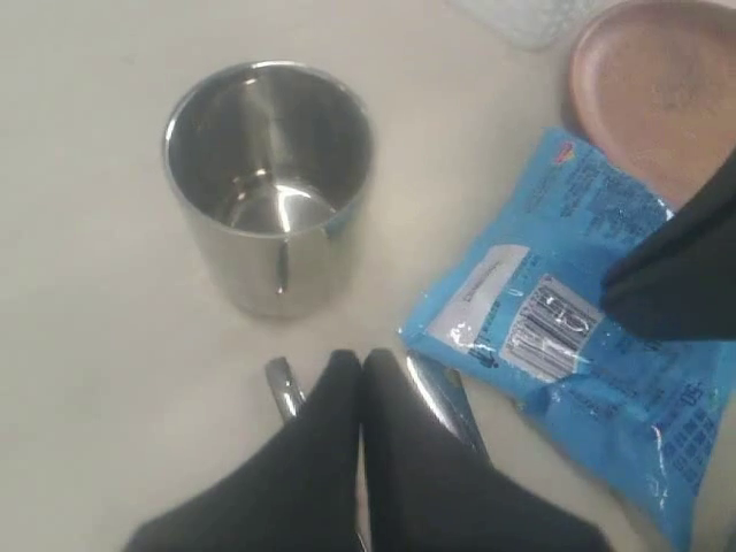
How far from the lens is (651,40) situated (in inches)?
12.56

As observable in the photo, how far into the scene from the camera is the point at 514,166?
0.280 m

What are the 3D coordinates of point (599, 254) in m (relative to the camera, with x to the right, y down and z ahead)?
(0.090, 0.002, 0.221)

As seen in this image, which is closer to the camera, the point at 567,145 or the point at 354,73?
the point at 567,145

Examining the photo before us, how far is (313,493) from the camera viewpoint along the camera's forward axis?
64 mm

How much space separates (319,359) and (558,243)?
105 millimetres

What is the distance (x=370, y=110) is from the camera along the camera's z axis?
0.948 ft

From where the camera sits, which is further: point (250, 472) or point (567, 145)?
point (567, 145)

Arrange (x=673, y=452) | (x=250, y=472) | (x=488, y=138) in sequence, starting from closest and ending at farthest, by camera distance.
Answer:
1. (x=250, y=472)
2. (x=673, y=452)
3. (x=488, y=138)

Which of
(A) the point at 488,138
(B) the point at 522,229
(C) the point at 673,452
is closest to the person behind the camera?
(C) the point at 673,452

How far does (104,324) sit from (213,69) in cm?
14.2

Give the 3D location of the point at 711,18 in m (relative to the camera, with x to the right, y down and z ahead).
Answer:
(0.195, -0.131, 0.323)

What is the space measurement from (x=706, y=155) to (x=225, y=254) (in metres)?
0.244

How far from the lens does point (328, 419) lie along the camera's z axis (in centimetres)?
8.5

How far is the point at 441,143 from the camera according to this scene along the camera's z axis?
283 mm

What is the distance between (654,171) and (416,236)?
0.123m

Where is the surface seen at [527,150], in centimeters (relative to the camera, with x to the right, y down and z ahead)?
(8.1, -5.0, 28.5)

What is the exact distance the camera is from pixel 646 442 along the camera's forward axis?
0.649ft

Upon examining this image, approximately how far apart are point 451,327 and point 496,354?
0.019 metres

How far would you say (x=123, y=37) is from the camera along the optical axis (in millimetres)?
299

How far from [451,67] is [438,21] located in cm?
3.4

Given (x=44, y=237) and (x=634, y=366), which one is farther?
(x=44, y=237)

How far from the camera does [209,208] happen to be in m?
0.215
